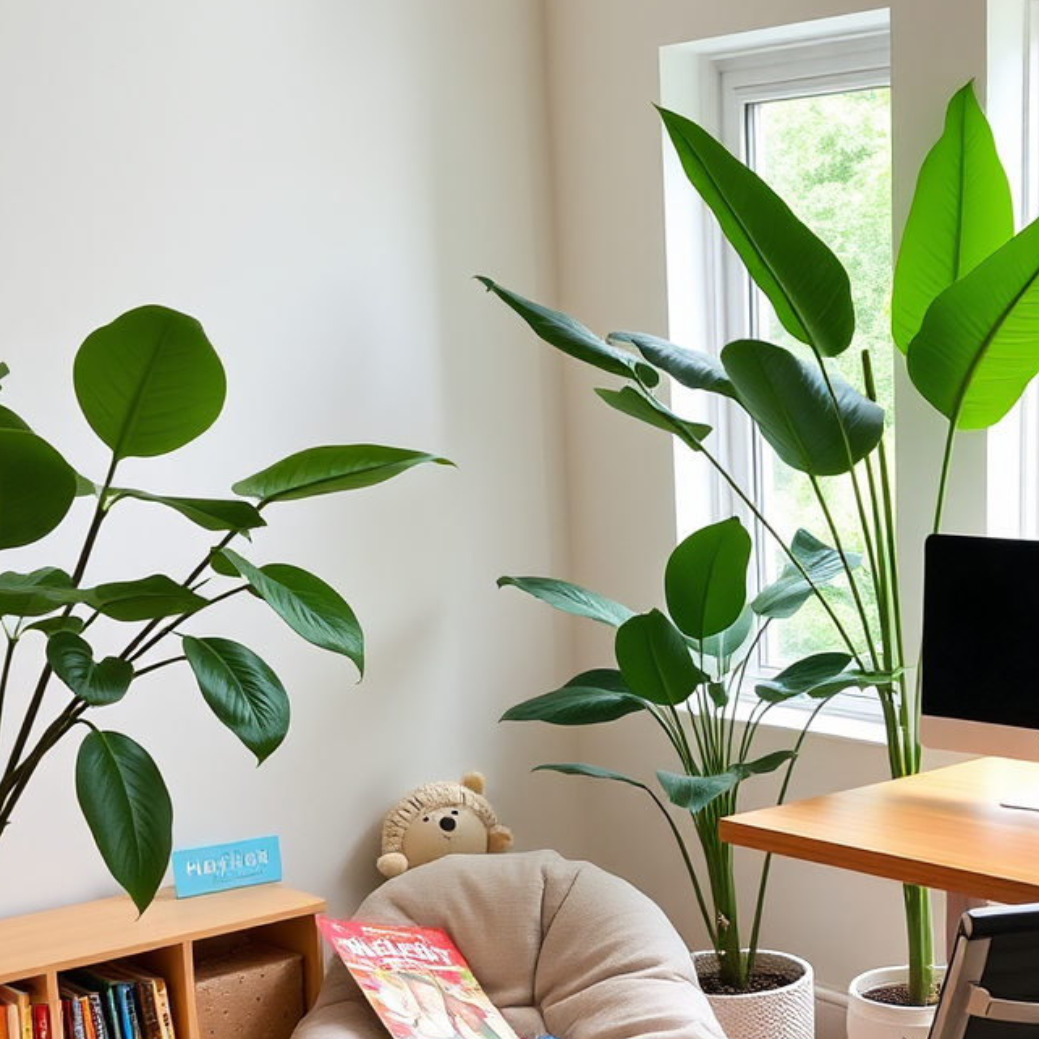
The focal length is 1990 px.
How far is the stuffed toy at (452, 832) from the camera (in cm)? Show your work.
Opposite edges: (377, 865), (511, 834)
True span ≈ 28.6 cm
Span in pixels = √((511 - 377)² + (865 - 834)²) = 138 px
Depth = focal length × true span / span in pixels = 1990 × 28.6 / 138 = 412.4 cm
